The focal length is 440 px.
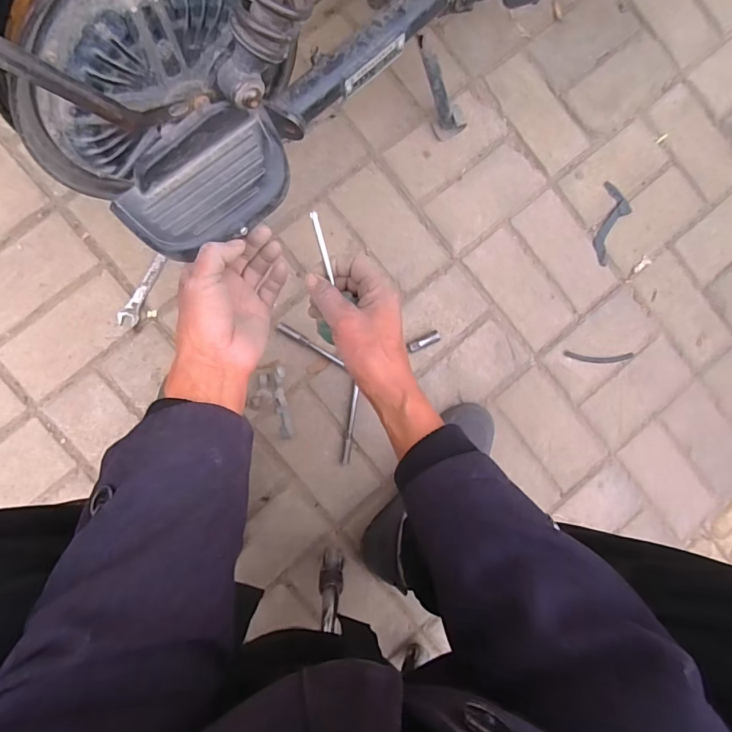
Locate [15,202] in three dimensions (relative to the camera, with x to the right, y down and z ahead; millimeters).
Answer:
(-483, -225, 605)

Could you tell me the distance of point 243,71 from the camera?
314mm

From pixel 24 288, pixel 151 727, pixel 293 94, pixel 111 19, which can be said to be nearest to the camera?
pixel 151 727

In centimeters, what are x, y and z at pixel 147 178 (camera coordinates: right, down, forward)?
(-17.4, -15.0, 35.0)

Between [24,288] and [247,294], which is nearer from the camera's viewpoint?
[247,294]

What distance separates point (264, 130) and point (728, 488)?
34.95 inches

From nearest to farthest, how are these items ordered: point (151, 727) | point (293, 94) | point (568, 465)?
point (151, 727)
point (293, 94)
point (568, 465)

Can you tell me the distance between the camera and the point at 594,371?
2.294 feet

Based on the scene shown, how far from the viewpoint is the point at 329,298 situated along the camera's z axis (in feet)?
1.220

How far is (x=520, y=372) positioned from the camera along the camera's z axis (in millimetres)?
686

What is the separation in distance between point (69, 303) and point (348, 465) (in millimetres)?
455

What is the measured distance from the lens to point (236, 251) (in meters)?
0.369

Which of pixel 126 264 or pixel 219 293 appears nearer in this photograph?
pixel 219 293

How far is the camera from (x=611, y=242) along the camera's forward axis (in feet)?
2.326

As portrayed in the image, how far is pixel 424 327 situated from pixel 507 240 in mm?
192

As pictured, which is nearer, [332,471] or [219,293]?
[219,293]

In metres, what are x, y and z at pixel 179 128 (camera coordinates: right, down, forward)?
(-0.142, -0.181, 0.333)

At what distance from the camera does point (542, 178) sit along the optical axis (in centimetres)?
69.2

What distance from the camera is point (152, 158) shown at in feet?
1.110

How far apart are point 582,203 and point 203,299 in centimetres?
62.5

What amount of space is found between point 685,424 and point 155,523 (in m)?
0.793

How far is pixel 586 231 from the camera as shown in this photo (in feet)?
2.304

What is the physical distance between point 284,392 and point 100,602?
0.427 meters
